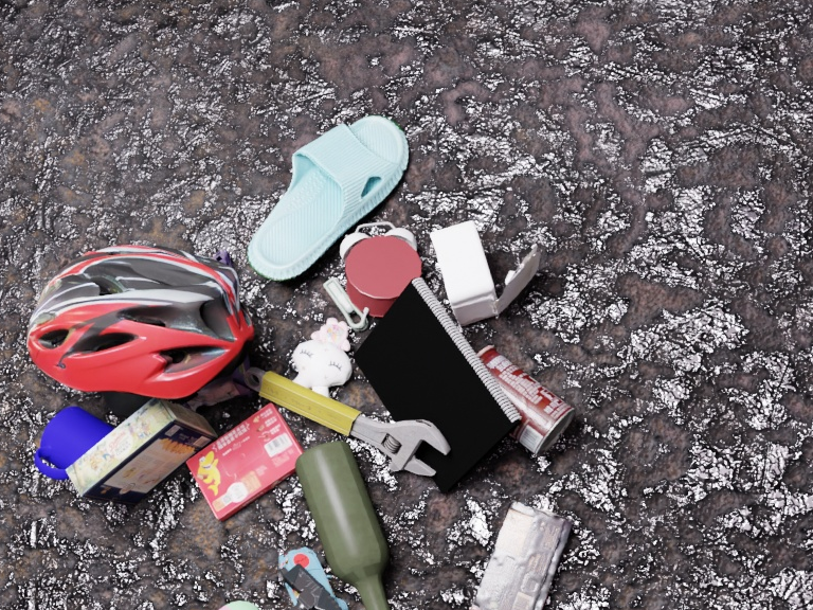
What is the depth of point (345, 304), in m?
1.206
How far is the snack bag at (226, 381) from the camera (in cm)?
125.0
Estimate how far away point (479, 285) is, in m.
1.082
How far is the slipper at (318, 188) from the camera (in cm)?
123.1
